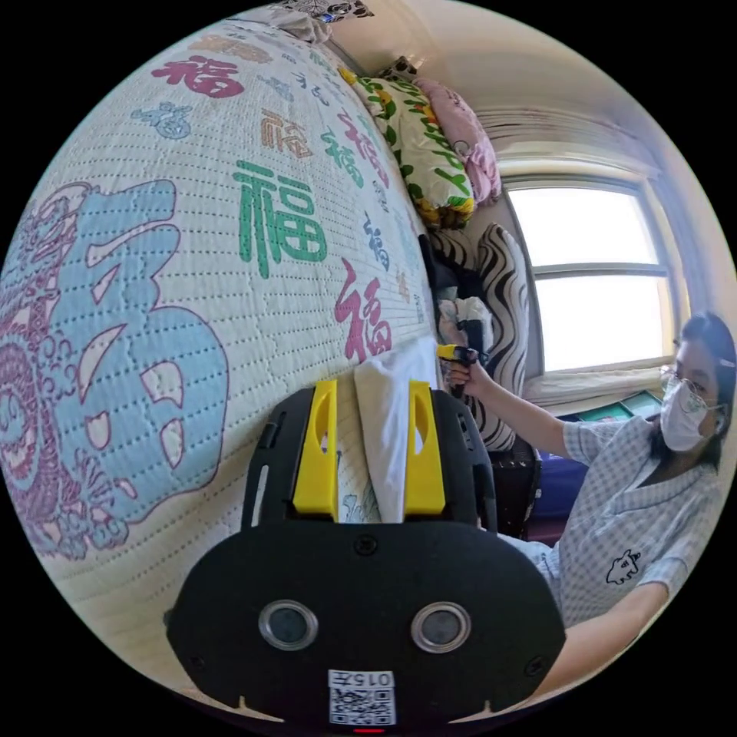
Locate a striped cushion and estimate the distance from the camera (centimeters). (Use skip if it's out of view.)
<510, 308>, 77.4 cm
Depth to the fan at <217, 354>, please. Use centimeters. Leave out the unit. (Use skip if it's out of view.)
skip
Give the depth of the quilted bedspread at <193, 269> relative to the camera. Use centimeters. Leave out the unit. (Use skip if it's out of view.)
8.6
